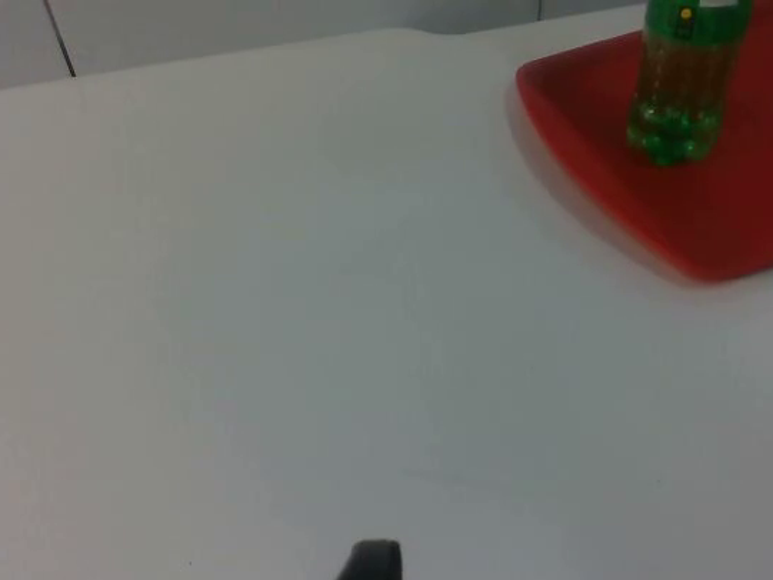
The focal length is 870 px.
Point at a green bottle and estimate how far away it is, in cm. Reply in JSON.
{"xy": [692, 36], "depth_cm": 54.0}
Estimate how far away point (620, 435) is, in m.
0.473
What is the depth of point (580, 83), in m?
0.681
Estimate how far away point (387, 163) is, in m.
0.631
